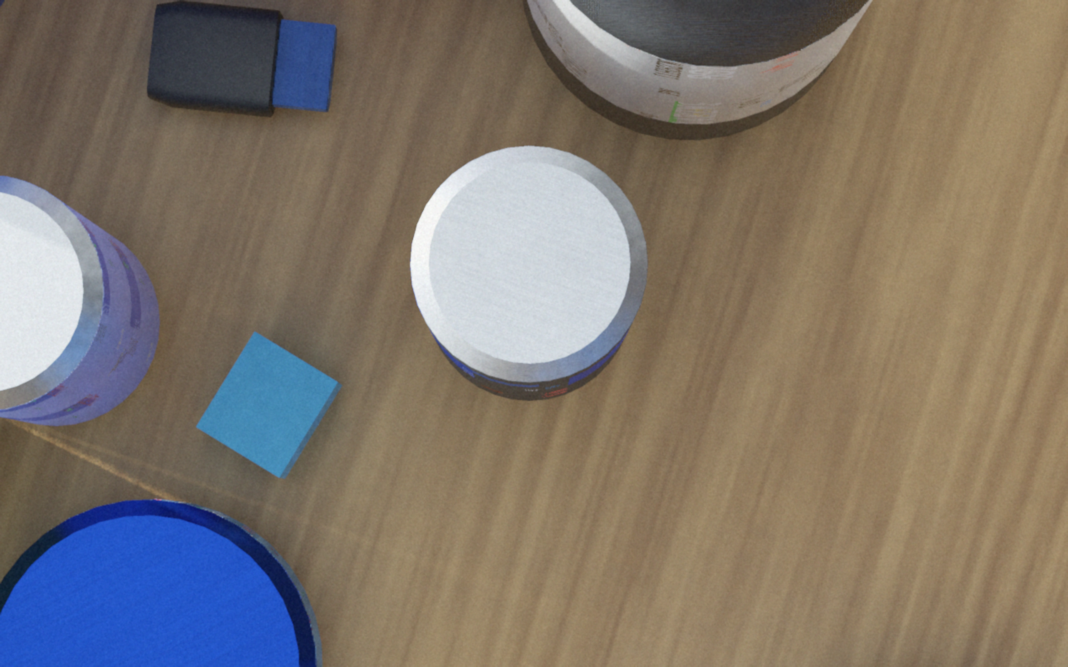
Camera-to-plug at pixel (239,60) range (centimetres)? Roughly is fine. Just the number. Answer: 94
So how far away from us is the block at pixel (269,405) in this picture (centimetres)? Roughly is fine. Just the number. Answer: 93
how far away is the can at pixel (529,271) from the camera in this shot
Answer in centimetres. Roughly is fine. Just the number. Answer: 82
Depth estimate for the spot at (800,62), please. Answer in centimetres. Roughly is fine. Just the number. Answer: 83
What's the distance from my viewpoint to the spot at (113,382) (centimetres)? Roughly is fine. Just the number. Answer: 90
the depth at the spot at (357,92) (centimetres)? Roughly is fine. Just the number. Answer: 96
How far away from the viewer does the spot at (105,274) sit (centimetres)? Roughly is fine. Just the number. Answer: 83
How far is the block at pixel (269,405) from the can at pixel (529,271) (centimetres)? Roughly is fine. Just the number. Answer: 13
